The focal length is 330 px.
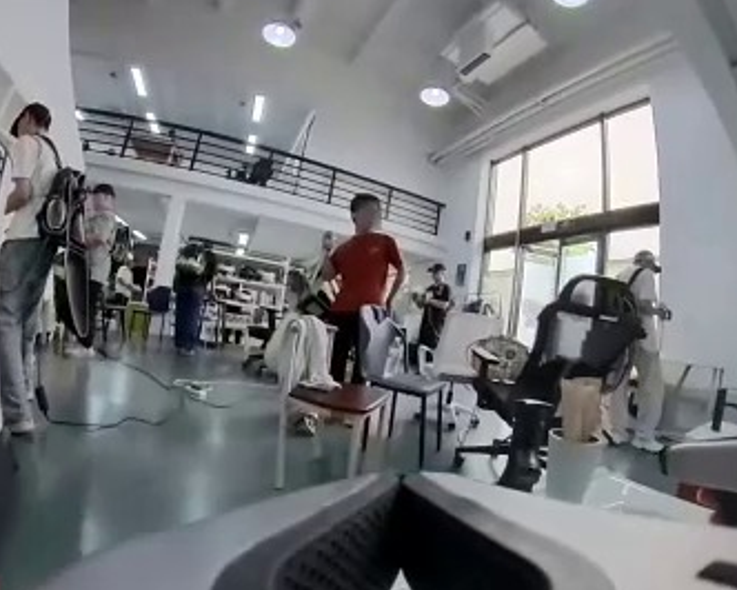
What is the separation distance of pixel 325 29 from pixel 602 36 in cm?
450.8

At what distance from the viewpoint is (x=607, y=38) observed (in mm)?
3631

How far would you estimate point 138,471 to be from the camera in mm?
1177

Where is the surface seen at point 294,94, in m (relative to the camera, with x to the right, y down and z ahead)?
(-1.433, -3.766, 5.772)

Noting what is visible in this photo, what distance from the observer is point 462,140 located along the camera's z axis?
6.21 metres

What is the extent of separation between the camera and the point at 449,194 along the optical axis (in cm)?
731.5

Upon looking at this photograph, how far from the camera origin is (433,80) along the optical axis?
5549mm

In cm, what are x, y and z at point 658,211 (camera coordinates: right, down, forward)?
(379.3, -116.4, 345.7)

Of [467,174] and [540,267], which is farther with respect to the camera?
[467,174]

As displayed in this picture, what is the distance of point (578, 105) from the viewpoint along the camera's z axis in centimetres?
441.2

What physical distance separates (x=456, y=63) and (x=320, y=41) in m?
2.43

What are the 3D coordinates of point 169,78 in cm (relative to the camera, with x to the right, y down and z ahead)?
(-347.2, -374.5, 486.5)

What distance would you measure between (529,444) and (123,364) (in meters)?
3.31

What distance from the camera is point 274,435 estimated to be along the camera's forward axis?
1.85 metres

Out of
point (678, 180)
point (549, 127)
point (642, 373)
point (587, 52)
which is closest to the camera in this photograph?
point (642, 373)

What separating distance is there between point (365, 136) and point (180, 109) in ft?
11.65

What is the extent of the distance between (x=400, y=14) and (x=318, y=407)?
600.1cm

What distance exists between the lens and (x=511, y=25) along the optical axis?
3.82 meters

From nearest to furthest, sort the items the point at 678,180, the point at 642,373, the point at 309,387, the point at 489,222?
1. the point at 309,387
2. the point at 642,373
3. the point at 678,180
4. the point at 489,222

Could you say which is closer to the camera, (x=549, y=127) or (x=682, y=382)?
(x=682, y=382)

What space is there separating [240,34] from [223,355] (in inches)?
201.92

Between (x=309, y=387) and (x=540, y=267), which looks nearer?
(x=309, y=387)

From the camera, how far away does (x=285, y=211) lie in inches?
221.45
